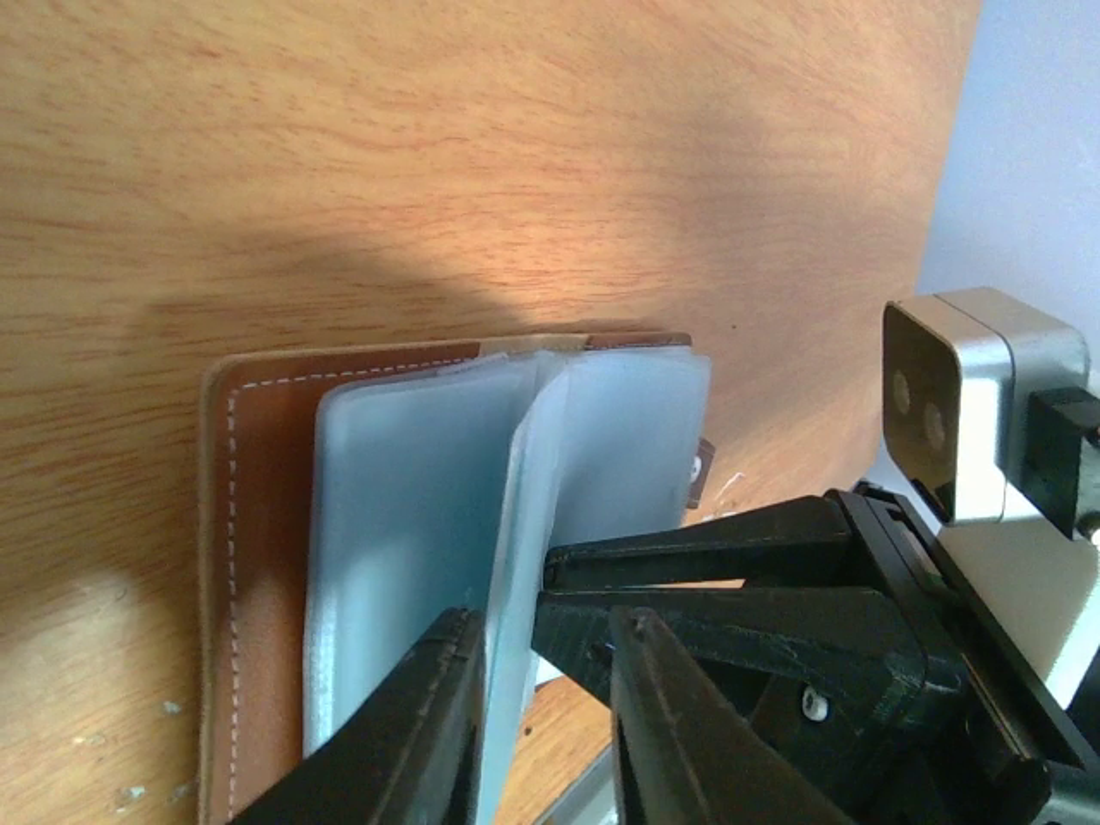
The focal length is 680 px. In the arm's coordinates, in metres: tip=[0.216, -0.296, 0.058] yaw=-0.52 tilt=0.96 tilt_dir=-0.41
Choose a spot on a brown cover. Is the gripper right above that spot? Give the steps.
Brown cover: at (262, 399)
Where the gripper would land: (370, 557)
Error right in the image ~ -0.010 m
Error up in the image ~ 0.030 m
Image right, in the arm's axes = (cos(yaw), sin(yaw)) = (cos(-0.52), sin(-0.52)) = (0.868, -0.497)
Image up, in the arm's axes = (-sin(yaw), cos(yaw)) = (0.497, 0.868)
Move = error right * image right + error up * image up = -0.010 * (0.868, -0.497) + 0.030 * (0.497, 0.868) = (0.006, 0.031) m
Goal = tip + move = (0.216, -0.296) + (0.006, 0.031) = (0.222, -0.265) m
Length of the move = sqrt(0.006**2 + 0.031**2) = 0.032 m
Lined up (within 0.02 m)? 0.032 >= 0.02, so no
